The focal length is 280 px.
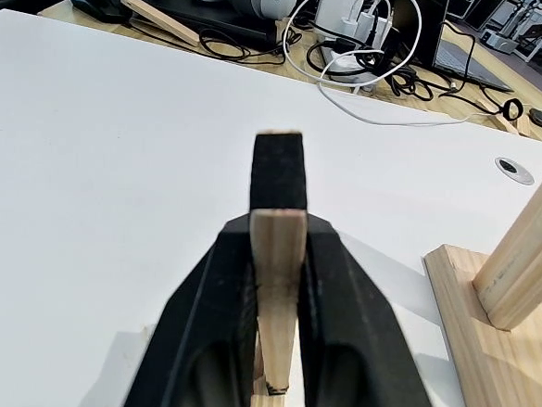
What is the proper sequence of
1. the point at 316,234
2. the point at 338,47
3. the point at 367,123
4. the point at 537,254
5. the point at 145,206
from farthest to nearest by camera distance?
the point at 338,47, the point at 367,123, the point at 145,206, the point at 537,254, the point at 316,234

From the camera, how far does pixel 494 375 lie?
0.169 metres

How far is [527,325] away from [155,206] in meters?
0.300

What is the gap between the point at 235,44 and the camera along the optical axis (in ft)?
1.678

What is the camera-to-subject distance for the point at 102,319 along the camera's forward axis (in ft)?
0.564

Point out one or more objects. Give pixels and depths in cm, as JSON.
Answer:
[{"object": "short crossbar", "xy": [278, 260], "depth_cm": 6.4}]

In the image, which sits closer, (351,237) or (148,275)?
(148,275)

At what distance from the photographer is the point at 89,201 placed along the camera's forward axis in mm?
226

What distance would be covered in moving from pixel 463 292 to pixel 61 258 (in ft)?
0.950

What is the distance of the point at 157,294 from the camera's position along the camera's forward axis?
189 mm

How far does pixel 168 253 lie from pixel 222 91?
0.847 feet

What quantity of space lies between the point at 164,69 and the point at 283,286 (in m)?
0.403

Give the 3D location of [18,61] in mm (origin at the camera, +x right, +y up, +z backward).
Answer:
(-293, 164, -334)

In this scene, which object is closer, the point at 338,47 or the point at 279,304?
the point at 279,304

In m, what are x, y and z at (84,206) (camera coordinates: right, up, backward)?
(-0.144, -0.002, -0.223)

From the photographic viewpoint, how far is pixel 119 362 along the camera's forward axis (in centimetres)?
15.9

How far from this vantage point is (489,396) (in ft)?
0.542

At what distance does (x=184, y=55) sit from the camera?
0.428 m
